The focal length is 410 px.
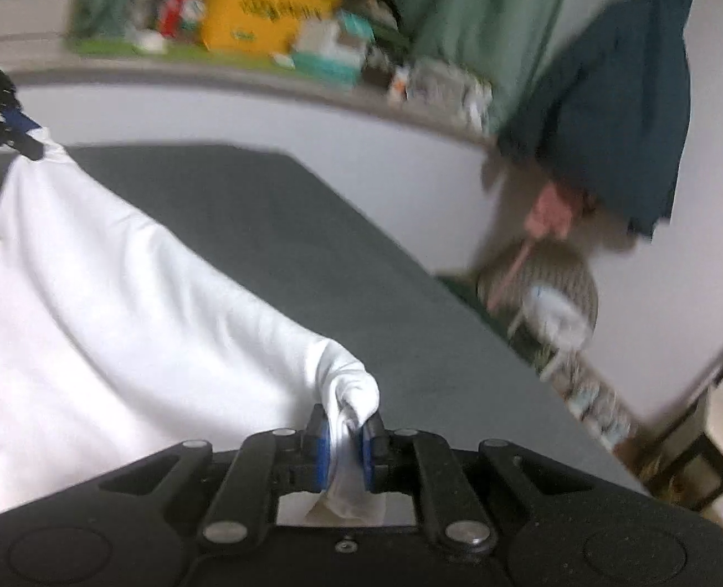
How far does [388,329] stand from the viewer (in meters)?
0.422

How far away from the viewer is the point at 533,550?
0.156 ft

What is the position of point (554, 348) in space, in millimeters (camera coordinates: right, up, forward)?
(582, -157, 1143)

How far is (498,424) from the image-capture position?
0.364 m

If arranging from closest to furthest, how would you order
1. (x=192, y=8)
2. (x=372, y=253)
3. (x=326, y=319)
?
(x=326, y=319) → (x=372, y=253) → (x=192, y=8)

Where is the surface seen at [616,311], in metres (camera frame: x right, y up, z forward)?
(0.949, -0.053, 1.326)

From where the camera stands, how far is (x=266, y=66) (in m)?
0.727

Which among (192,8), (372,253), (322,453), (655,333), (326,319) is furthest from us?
(655,333)

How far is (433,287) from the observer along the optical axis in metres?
0.529

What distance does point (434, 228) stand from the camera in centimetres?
133.7

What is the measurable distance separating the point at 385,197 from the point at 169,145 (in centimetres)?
63.3

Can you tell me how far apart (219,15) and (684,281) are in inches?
64.59

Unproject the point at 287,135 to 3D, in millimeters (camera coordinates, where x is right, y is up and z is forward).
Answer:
(-154, 336, 821)

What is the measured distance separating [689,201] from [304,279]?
1.377 m

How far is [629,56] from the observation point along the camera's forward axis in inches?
32.93

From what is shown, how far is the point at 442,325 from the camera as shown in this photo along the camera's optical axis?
0.465 m

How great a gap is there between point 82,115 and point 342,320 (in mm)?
563

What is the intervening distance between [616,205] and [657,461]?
0.906 m

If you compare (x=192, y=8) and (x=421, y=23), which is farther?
(x=421, y=23)

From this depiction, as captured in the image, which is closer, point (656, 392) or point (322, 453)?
point (322, 453)

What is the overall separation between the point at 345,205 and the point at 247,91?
32.3cm

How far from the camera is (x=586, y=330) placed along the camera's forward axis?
1.199 metres

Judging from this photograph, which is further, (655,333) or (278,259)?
(655,333)
